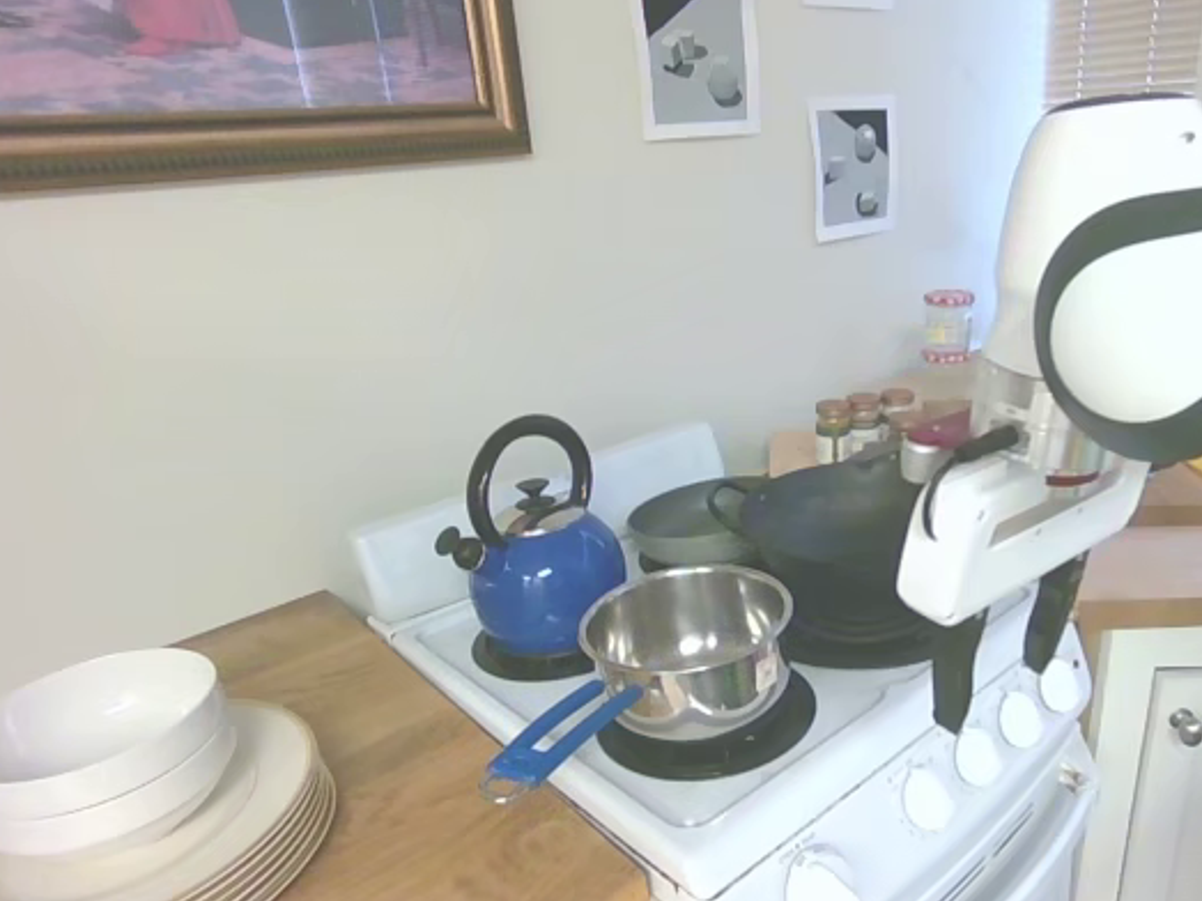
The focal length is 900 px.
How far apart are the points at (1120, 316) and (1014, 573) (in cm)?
20.2
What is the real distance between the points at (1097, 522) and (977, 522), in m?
0.134
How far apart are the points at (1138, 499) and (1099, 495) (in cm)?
5.3
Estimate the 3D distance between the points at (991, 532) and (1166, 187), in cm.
18.1
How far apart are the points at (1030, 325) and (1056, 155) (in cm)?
8.0
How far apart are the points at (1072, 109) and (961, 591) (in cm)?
23.8
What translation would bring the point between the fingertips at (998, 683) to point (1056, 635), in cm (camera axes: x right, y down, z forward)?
3.9, -3.1, 0.4
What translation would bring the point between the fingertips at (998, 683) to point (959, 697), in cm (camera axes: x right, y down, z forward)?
-3.5, 0.1, -3.9
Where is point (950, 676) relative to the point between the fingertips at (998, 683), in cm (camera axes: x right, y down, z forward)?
-4.1, -1.2, -4.0
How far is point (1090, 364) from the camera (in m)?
0.344
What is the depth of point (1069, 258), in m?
0.357
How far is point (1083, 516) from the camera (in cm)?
53.1
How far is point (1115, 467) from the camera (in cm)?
54.1
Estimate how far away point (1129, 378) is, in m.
0.334
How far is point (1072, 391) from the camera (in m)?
0.362
